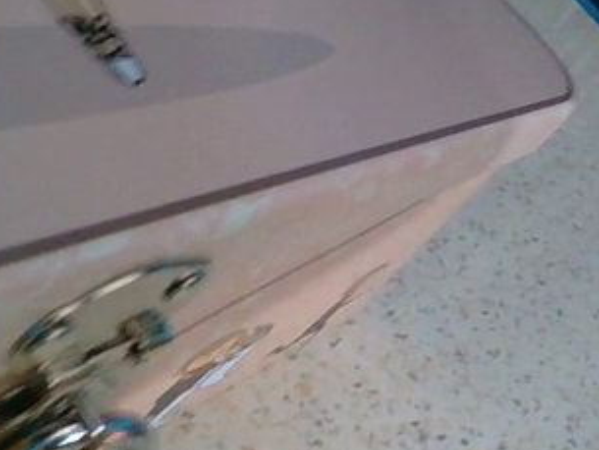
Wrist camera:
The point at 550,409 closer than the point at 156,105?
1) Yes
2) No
2) No
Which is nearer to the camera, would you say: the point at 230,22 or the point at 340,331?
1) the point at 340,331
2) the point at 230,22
2) the point at 230,22
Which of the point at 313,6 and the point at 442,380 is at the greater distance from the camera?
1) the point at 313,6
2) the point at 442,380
2) the point at 442,380
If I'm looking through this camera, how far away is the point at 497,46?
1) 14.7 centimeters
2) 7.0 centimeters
1) 14.7 centimeters
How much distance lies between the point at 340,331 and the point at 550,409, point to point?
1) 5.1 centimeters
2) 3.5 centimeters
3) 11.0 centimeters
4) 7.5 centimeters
4) 7.5 centimeters
